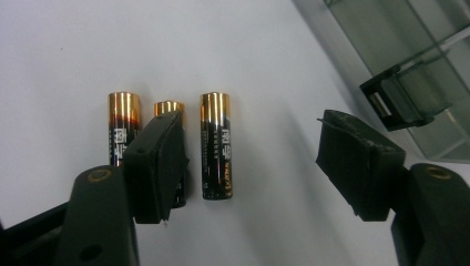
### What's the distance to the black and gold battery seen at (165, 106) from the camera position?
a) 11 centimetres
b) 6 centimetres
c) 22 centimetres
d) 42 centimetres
a) 11 centimetres

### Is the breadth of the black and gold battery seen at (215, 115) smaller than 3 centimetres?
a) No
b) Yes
b) Yes

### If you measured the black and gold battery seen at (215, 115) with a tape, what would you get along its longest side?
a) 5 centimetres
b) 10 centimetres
a) 5 centimetres

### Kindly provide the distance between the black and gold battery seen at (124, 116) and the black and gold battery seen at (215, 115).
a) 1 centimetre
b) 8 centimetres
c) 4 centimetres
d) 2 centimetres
c) 4 centimetres

